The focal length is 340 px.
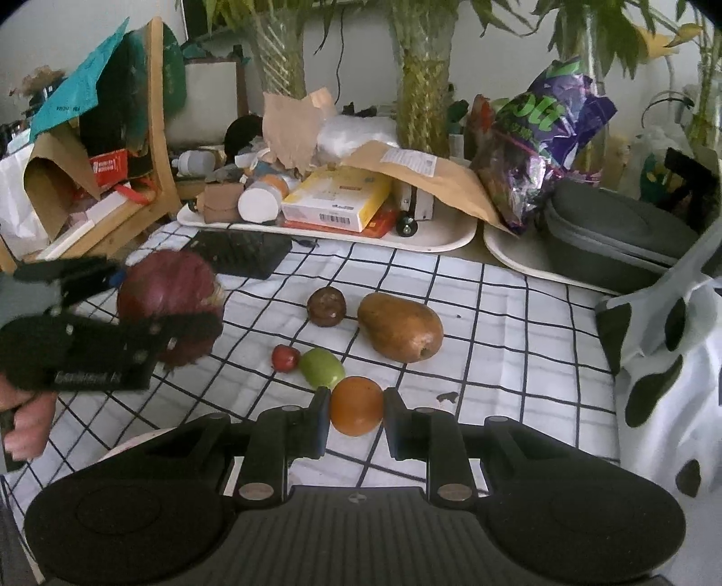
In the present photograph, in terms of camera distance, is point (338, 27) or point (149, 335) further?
point (338, 27)

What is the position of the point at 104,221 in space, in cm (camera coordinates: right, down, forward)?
(-59.6, -21.8, 61.0)

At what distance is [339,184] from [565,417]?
1.165 ft

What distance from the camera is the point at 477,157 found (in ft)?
1.23

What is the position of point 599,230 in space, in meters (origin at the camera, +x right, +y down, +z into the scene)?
(0.216, -0.075, 0.238)

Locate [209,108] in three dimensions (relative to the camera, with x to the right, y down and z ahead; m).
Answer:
(-0.428, -0.592, 0.775)

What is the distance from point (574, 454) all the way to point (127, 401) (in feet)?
1.01

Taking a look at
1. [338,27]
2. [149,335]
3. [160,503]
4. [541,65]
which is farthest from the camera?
[338,27]

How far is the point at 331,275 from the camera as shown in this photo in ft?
1.09

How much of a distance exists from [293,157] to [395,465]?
37.8 cm

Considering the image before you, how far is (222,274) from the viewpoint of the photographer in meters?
0.35

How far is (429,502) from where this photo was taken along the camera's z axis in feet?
0.18

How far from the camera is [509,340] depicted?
0.26 meters

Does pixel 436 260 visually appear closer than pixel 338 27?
Yes

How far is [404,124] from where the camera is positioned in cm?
40.9

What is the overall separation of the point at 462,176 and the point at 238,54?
984 millimetres

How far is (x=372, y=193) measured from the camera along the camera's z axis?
0.38 m

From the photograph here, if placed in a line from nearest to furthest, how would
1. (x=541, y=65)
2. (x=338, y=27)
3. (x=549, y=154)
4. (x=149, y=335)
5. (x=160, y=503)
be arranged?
(x=160, y=503) < (x=149, y=335) < (x=549, y=154) < (x=541, y=65) < (x=338, y=27)

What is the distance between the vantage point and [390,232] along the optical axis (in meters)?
0.38

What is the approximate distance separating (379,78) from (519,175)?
2.395ft

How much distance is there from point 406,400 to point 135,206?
80.1 centimetres

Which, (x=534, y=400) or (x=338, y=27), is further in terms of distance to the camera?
(x=338, y=27)

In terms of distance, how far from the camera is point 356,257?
13.86 inches
